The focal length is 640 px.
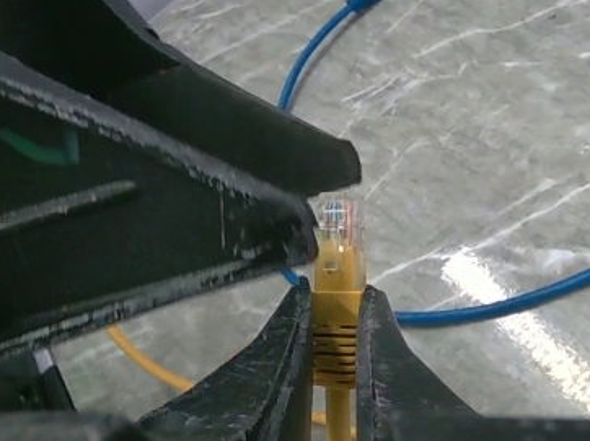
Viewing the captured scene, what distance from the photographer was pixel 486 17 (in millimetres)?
404

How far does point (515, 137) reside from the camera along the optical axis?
354mm

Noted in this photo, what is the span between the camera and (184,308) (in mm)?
399

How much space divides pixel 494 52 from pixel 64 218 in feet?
1.062

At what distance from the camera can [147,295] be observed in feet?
0.431

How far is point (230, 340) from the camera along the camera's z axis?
374 millimetres

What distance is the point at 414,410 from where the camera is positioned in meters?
0.079

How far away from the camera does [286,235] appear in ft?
0.414

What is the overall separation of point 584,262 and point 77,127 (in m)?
0.259

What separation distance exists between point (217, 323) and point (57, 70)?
0.214 metres

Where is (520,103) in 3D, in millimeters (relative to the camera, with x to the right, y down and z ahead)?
(132, -68, 363)

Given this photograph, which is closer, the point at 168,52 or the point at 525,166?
the point at 168,52

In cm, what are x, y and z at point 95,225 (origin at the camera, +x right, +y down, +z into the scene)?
(-3.9, 0.1, 13.1)

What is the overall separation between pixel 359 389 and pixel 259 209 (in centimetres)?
4.8

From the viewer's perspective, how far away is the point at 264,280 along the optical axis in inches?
15.06

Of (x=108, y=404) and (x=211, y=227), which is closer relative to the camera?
(x=211, y=227)

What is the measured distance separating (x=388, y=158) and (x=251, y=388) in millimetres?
309

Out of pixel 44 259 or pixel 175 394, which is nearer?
pixel 44 259

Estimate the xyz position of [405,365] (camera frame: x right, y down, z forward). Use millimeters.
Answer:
(17, 22, 96)

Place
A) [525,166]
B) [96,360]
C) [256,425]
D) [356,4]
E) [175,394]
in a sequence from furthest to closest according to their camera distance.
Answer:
[356,4] → [96,360] → [175,394] → [525,166] → [256,425]

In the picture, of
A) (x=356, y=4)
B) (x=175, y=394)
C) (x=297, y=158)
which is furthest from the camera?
(x=356, y=4)

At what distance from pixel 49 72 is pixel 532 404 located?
0.786ft

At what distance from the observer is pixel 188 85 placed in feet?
0.655
